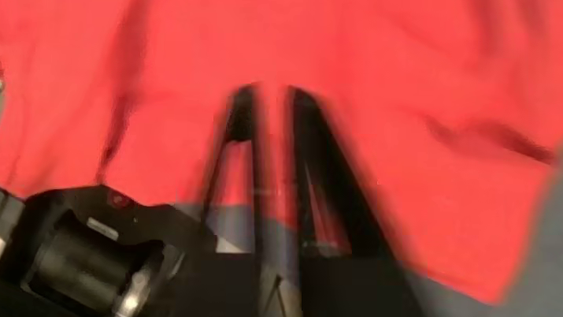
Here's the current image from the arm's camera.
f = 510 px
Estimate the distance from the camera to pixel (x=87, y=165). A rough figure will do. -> 25 cm, roughly.
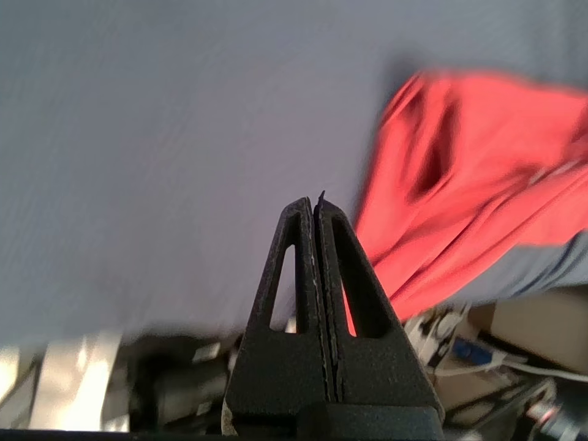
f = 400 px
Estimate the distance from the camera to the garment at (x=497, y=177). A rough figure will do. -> 32 cm, roughly.
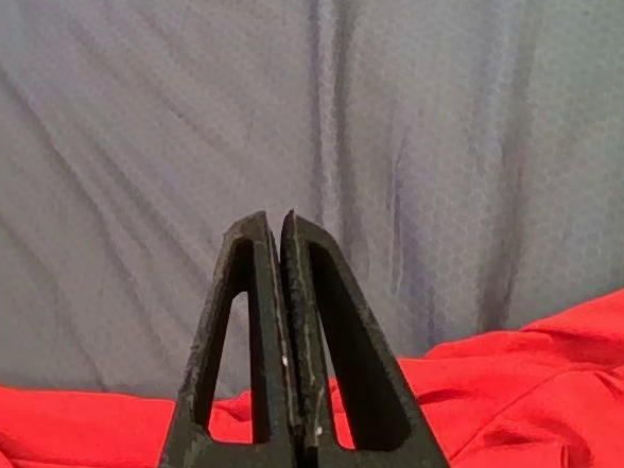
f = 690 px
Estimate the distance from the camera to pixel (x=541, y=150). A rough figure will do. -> 43 cm, roughly.
